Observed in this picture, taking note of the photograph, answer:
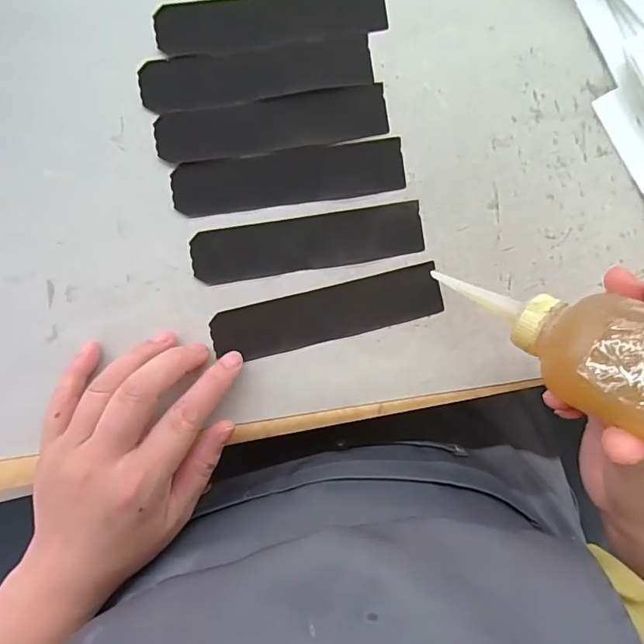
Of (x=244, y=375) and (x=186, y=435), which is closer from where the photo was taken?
(x=186, y=435)

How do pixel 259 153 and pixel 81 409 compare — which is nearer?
pixel 81 409

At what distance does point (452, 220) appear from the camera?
297mm

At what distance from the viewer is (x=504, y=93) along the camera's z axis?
30.2 cm

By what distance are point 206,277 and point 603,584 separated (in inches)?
9.83

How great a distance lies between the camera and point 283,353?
0.29 meters

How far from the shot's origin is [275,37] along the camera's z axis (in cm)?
29.2

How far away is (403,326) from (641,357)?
131 millimetres

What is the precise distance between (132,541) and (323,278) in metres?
0.18

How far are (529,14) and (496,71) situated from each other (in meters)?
0.04

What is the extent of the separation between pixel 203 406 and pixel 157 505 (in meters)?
0.06

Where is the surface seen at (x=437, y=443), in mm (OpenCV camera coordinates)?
(81, 86, 336)

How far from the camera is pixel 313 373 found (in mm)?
290

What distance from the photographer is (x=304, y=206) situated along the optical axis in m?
0.29

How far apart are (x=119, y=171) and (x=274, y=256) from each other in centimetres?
10.6

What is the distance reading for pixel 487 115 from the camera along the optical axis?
0.988 feet

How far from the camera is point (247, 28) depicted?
0.952 ft

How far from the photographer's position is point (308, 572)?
19.5 cm

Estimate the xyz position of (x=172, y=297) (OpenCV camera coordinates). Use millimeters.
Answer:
(-90, -15, 285)

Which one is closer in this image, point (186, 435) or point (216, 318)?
point (186, 435)

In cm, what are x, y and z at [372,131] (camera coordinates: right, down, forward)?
(3.2, -11.8, 29.6)
